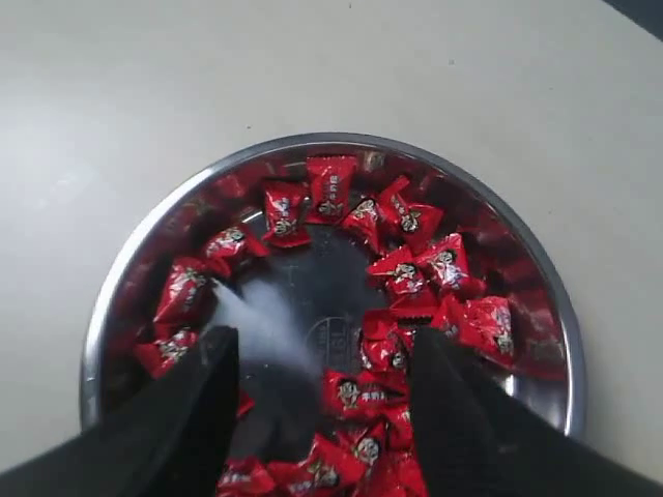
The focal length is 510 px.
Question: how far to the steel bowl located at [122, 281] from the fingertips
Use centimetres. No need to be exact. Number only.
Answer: 16

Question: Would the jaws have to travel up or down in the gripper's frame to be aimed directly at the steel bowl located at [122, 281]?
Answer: down

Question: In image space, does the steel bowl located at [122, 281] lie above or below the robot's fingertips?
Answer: above

